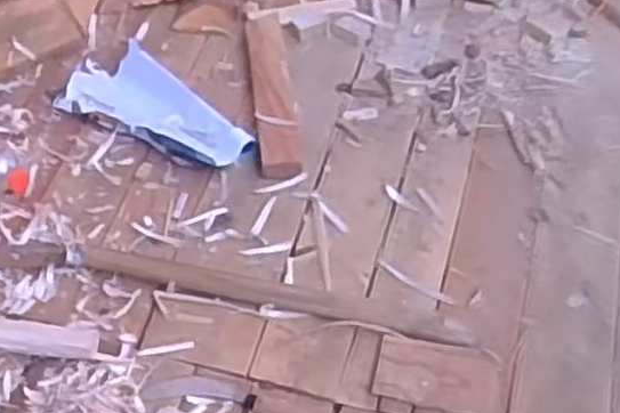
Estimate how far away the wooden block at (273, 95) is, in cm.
111.2
